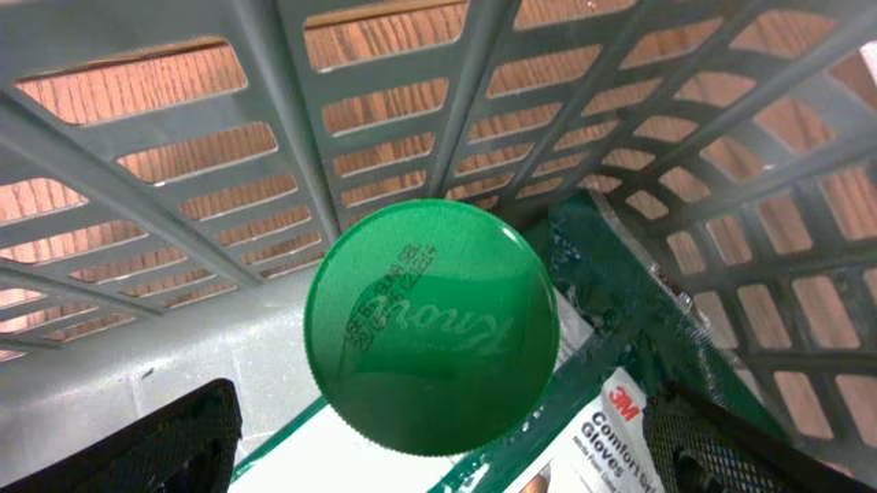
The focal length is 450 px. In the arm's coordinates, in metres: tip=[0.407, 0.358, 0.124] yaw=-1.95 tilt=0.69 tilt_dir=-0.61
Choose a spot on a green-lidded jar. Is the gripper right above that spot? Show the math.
Green-lidded jar: pixel (433, 326)
Where the gripper would land: (426, 395)
Offset right in the picture ~ 0.002 m
Offset up in the picture ~ 0.017 m
Picture right, in the arm's axes = (cos(yaw), sin(yaw)) = (cos(-1.95), sin(-1.95)) = (-0.370, -0.929)
Picture up, in the arm's axes = (-sin(yaw), cos(yaw)) = (0.929, -0.370)
Move = offset right * picture right + offset up * picture up = 0.002 * (-0.370, -0.929) + 0.017 * (0.929, -0.370) = (0.015, -0.008) m
Target = tip + move = (0.407, 0.358) + (0.015, -0.008) = (0.422, 0.350) m
Length of the move = sqrt(0.015**2 + (-0.008)**2) = 0.017 m
Lined up (within 0.02 m)? 0.017 < 0.02, so yes
